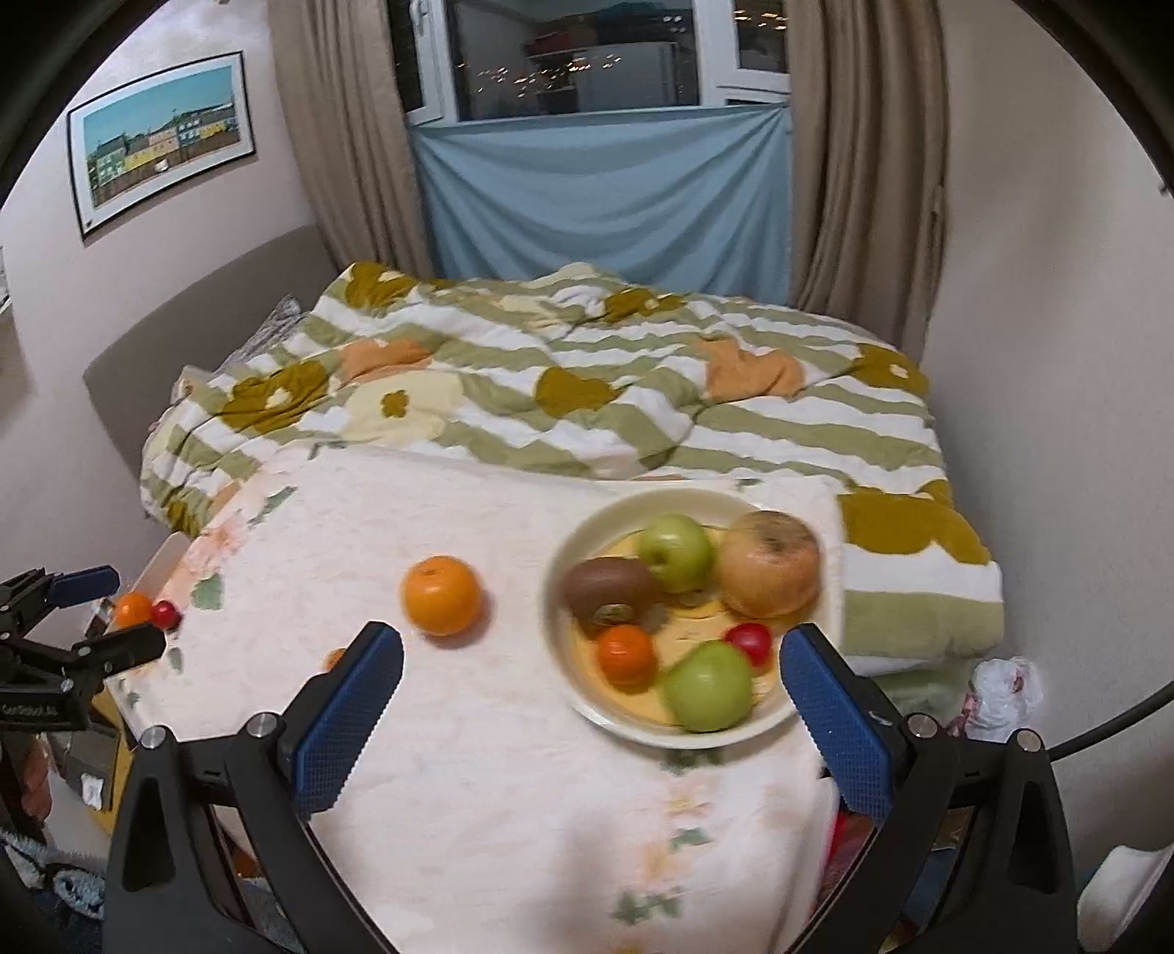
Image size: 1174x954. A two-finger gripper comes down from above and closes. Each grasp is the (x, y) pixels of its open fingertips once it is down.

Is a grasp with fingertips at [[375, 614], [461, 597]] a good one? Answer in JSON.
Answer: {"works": false, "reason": "finger_hits_object"}

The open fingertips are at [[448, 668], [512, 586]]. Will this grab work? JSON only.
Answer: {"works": false, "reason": "slips"}

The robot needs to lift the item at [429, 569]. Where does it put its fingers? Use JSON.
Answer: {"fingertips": [[401, 634], [493, 577]]}

